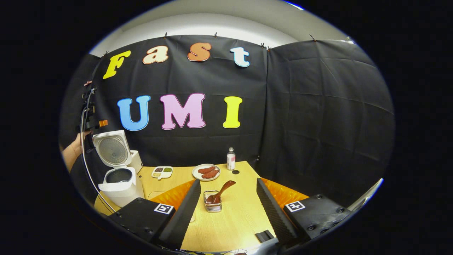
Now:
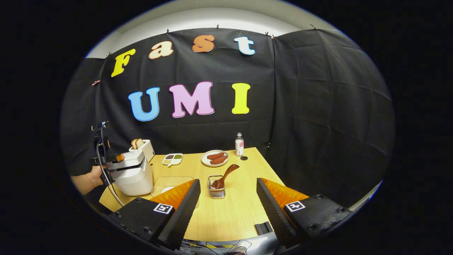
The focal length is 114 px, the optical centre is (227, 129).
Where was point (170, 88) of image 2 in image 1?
[161, 98]
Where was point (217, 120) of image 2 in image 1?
[208, 133]
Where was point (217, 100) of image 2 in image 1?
[208, 113]
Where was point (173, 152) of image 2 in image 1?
[162, 164]
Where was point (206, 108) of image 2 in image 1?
[197, 121]
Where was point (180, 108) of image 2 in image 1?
[171, 119]
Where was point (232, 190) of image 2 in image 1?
[228, 204]
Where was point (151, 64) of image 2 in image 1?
[144, 70]
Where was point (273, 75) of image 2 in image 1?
[265, 89]
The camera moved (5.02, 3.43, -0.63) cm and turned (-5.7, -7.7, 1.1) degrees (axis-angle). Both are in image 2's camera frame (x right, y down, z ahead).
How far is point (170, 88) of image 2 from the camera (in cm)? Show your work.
Same point in image 1: (161, 98)
Lens distortion: too large to triangulate
Depth by eye ≈ 81.1 cm
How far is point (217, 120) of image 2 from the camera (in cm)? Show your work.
Same point in image 1: (208, 133)
Lens distortion: small
Without the rotation = (208, 133) rotated by (5.7, 7.7, -1.1) degrees = (223, 122)
Disparity in x = 223 - 217 = 6 px, too small to triangulate
Depth by eye ≈ 96.3 cm
